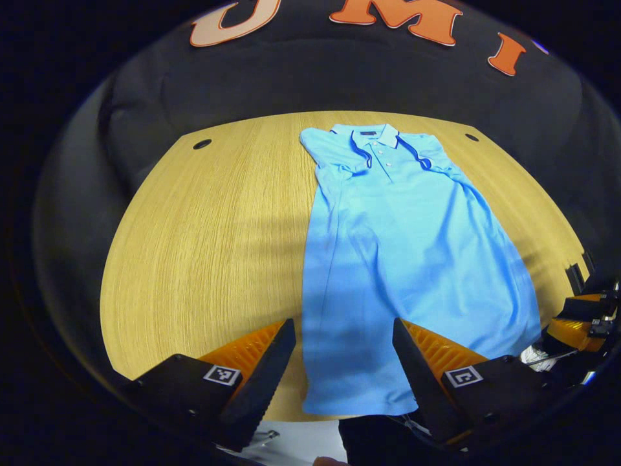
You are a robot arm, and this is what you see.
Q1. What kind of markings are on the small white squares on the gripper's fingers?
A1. Black-and-white square marker patterns

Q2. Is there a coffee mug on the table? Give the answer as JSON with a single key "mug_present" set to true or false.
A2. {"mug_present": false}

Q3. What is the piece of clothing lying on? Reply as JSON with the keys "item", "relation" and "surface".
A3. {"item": "shirt", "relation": "on", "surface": "table"}

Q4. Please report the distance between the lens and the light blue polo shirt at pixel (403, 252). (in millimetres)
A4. 241 millimetres.

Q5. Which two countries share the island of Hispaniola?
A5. Haiti and the Dominican Republic share the island of Hispaniola.

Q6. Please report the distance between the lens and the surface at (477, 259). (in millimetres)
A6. Looks like 220 millimetres.

